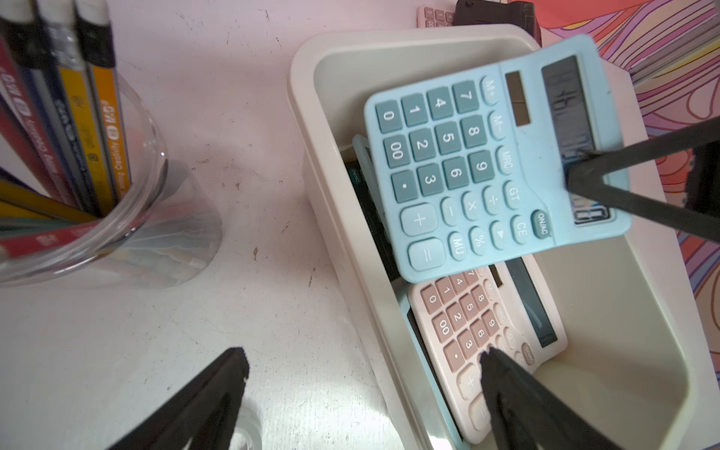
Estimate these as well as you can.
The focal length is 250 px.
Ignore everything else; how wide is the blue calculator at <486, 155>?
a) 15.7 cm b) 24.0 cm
a
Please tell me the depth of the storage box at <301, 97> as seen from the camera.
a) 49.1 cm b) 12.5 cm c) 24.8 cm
b
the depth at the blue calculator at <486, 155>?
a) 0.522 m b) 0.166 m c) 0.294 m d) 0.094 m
b
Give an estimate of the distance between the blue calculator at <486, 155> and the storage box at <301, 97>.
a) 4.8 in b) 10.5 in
a
